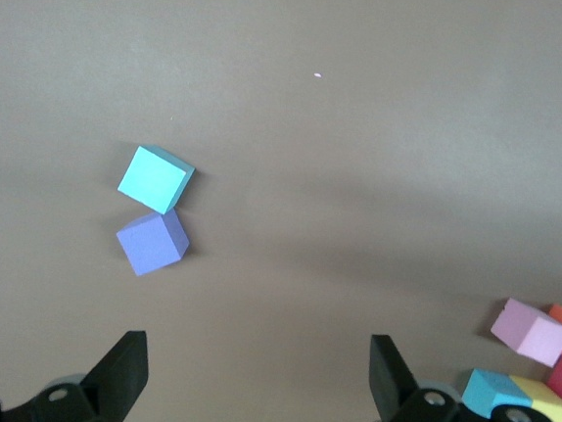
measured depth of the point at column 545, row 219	55 cm
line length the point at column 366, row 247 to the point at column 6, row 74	52 cm
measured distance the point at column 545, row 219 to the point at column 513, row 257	7 cm
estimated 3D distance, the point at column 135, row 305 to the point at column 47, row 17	39 cm
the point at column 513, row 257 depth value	56 cm
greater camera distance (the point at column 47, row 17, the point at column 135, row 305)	the point at column 135, row 305
